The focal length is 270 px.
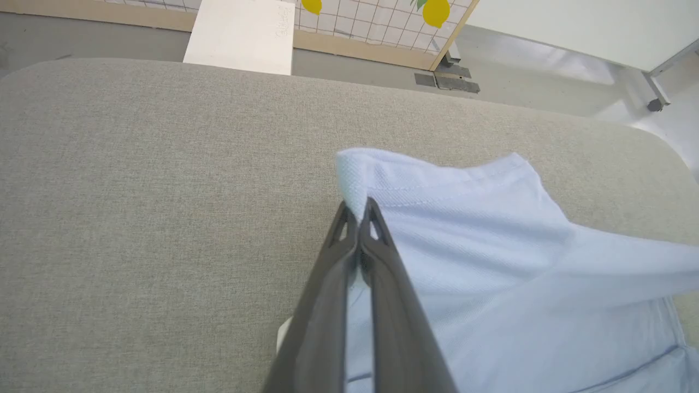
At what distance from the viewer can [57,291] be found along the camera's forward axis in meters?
0.188

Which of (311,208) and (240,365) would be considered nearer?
(240,365)

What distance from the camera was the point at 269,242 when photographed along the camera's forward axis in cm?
23.3

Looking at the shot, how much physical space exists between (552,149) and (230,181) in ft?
1.391

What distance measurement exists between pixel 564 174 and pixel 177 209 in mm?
461

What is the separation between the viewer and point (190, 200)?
233mm

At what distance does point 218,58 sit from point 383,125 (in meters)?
0.462

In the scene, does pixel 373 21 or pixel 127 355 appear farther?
pixel 373 21

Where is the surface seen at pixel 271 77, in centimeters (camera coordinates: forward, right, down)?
(31.7, -9.1, -13.0)

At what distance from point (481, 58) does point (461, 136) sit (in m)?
0.877

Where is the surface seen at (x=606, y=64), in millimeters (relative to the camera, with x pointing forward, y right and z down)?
(1217, 1243, -582)

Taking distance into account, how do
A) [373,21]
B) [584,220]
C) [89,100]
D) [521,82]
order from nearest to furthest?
1. [89,100]
2. [584,220]
3. [373,21]
4. [521,82]

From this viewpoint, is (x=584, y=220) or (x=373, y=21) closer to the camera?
(x=584, y=220)

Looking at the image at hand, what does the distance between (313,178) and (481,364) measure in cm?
21.9

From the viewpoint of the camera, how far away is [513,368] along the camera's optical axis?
222 mm

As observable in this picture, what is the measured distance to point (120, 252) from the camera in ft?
0.677

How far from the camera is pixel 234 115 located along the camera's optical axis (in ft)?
0.917

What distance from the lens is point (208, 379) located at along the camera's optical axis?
18.7cm

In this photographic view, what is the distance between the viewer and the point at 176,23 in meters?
0.723

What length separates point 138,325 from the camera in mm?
190

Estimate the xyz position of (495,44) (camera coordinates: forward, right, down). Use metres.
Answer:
(1.062, 0.594, -0.574)

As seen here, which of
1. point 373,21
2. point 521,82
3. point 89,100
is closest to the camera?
point 89,100

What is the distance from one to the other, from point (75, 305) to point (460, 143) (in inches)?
15.74
